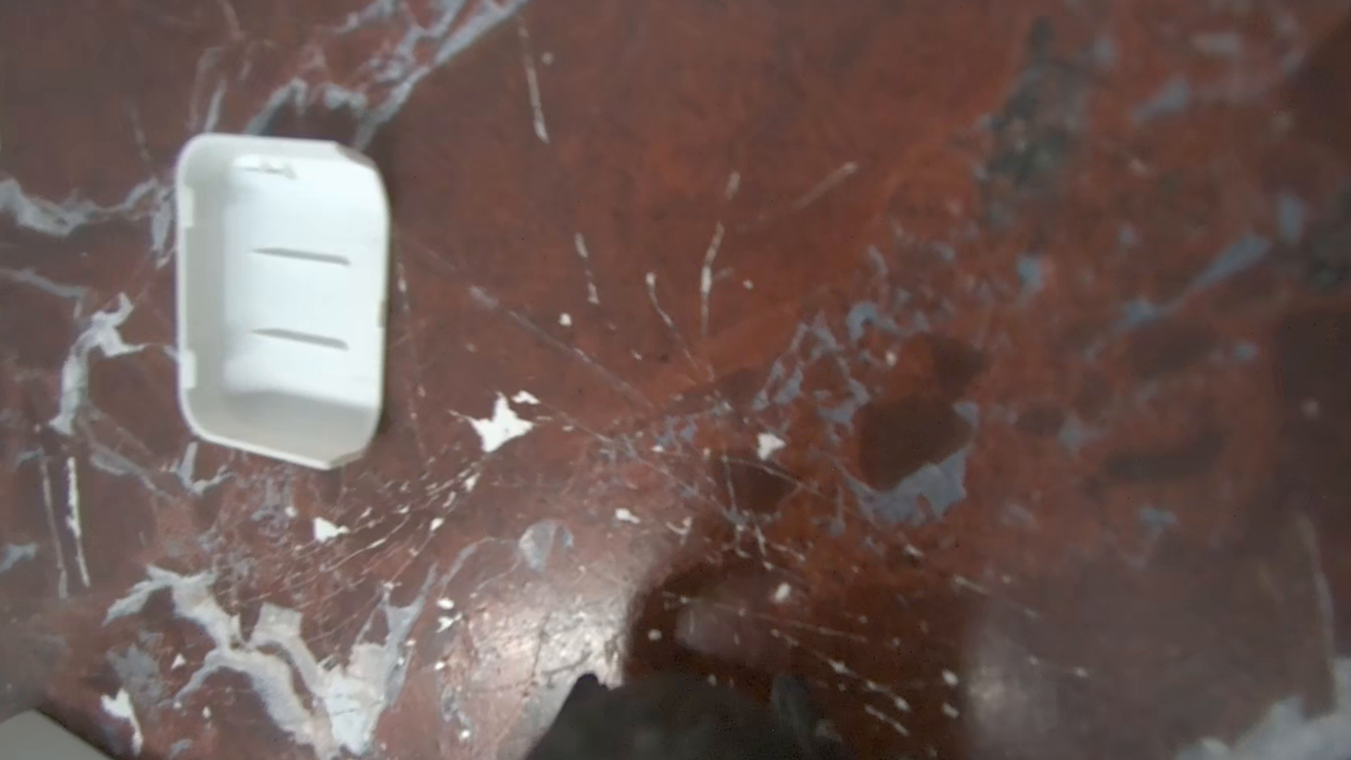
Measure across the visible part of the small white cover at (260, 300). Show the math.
True size ≈ 4.1 cm
Opposite edges: (176, 298), (386, 305)
Size in pixels = √((386 - 176)² + (305 - 298)²) = 210 px
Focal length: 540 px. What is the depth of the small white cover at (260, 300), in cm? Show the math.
Distance from the camera = focal length · true size / size in pixels = 540 · 4.1 / 210 = 10.5 cm
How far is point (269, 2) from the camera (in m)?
0.107
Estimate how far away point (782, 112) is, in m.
0.086
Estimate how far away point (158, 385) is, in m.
0.125
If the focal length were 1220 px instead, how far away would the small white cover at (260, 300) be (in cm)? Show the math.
Distance from the camera = focal length · true size / size in pixels = 1220 · 4.1 / 210 = 23.8 cm
